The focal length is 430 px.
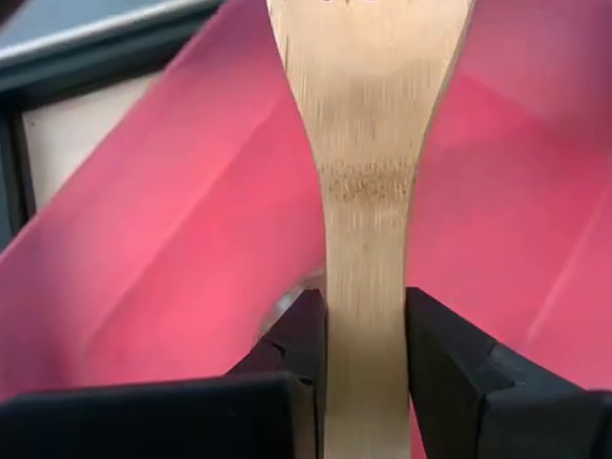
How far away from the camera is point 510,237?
0.204m

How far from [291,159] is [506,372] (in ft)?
0.591

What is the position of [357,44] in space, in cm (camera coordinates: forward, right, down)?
(10.6, 1.3, -4.6)

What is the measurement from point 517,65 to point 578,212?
0.272 ft

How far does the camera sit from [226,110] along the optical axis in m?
0.221

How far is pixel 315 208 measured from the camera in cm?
21.9

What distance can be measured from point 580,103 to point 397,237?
0.589ft

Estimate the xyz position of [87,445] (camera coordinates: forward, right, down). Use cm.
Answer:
(3.7, -1.8, 1.8)

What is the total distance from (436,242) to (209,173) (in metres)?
0.120

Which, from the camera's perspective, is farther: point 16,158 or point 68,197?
point 16,158

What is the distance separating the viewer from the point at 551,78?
0.698 ft

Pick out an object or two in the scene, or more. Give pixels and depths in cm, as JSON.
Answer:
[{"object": "light wooden slotted spatula", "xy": [366, 113], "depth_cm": 10.5}]

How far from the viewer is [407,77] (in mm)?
105

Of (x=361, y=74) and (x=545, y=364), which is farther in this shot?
(x=545, y=364)

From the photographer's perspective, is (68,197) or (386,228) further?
(68,197)

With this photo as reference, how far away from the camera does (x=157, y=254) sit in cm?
21.4

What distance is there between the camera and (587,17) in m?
0.186

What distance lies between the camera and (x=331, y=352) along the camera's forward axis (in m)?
0.071
